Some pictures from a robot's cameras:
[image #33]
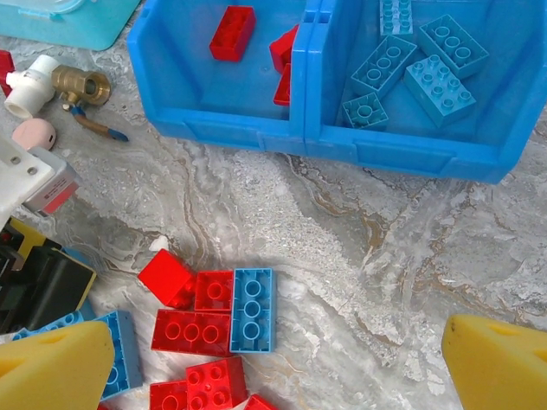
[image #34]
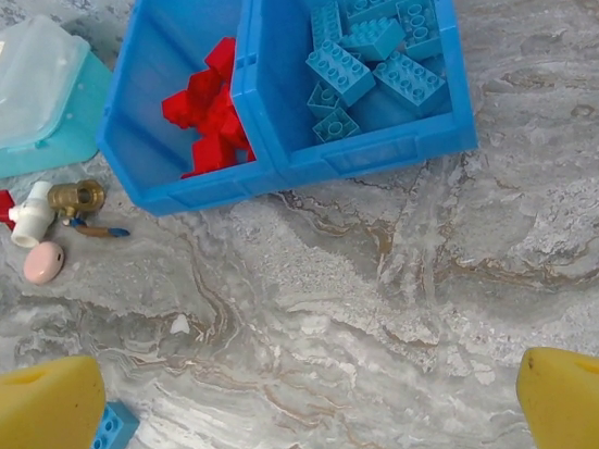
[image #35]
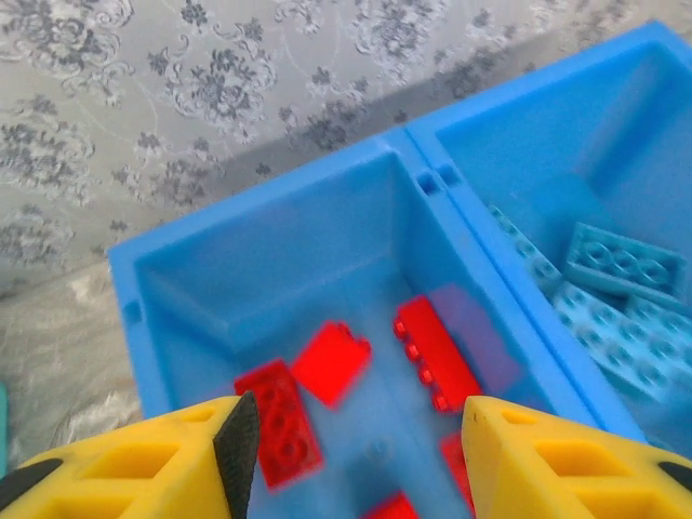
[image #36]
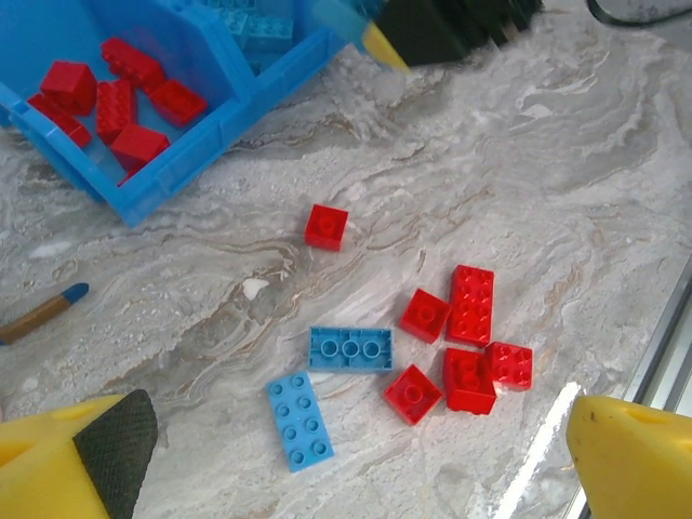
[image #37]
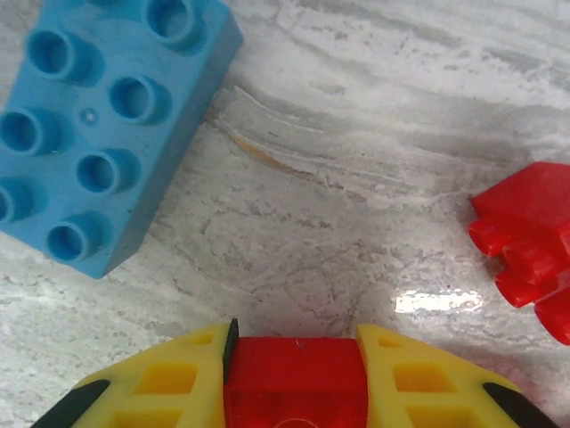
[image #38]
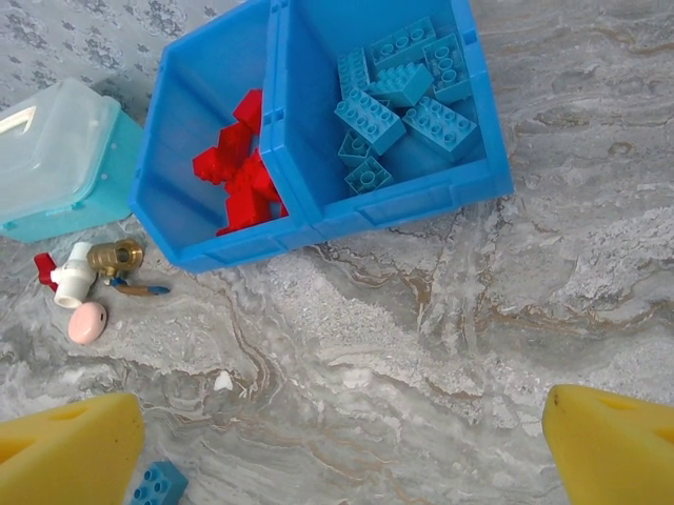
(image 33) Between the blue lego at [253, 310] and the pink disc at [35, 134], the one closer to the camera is the blue lego.
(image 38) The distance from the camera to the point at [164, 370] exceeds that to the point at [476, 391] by 5.3 in.
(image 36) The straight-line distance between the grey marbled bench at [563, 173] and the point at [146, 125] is 16.8 in.
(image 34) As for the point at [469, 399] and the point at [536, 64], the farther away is the point at [536, 64].
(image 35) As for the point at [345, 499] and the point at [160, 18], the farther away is the point at [345, 499].
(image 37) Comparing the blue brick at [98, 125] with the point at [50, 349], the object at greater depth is the point at [50, 349].
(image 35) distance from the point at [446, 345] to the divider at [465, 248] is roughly 3.3 in
